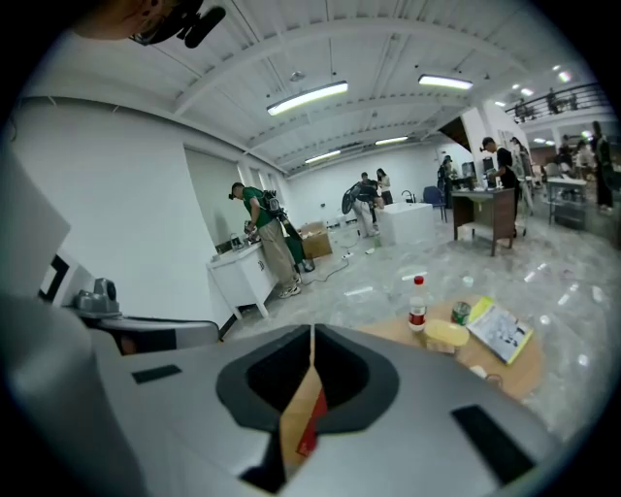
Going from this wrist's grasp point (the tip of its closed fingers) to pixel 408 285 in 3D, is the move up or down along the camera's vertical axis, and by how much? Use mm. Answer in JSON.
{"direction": "down", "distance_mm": 304}

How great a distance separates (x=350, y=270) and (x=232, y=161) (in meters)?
3.21

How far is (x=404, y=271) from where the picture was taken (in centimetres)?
160.8

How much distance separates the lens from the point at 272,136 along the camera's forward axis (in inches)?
101.39

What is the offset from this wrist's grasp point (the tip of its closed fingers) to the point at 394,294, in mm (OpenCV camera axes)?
(836, 374, 1206)

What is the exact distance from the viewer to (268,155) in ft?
12.14

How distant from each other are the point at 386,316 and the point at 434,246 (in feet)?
5.35

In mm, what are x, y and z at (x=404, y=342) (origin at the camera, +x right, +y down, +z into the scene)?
(346, 336, 440)

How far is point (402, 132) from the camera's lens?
346.3 cm

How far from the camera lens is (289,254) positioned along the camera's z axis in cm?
199.5

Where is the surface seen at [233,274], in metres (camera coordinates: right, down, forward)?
(-0.858, 0.250, 1.502)

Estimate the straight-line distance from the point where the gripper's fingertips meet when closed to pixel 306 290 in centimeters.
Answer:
189.8

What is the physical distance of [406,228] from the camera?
2243 mm

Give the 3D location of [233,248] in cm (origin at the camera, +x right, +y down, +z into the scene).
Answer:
(-110.3, -5.2, 194.1)

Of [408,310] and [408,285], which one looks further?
[408,285]

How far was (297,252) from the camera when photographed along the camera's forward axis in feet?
8.96

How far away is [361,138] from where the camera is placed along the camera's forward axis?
3698mm

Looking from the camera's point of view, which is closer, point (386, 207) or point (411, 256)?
point (411, 256)

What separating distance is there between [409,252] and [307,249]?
1.89 m

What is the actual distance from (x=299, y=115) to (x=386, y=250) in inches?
122.41

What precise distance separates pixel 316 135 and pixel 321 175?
1.49 metres

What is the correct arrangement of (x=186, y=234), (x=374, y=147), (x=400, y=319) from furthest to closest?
(x=374, y=147), (x=186, y=234), (x=400, y=319)

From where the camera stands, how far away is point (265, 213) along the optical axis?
1.67 meters

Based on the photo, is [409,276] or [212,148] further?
[212,148]

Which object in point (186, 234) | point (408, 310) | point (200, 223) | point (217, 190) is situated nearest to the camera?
point (408, 310)

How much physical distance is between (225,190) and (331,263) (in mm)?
2314

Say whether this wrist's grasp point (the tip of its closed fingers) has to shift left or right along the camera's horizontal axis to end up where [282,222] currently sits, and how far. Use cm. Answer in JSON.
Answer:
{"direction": "left", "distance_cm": 34.5}
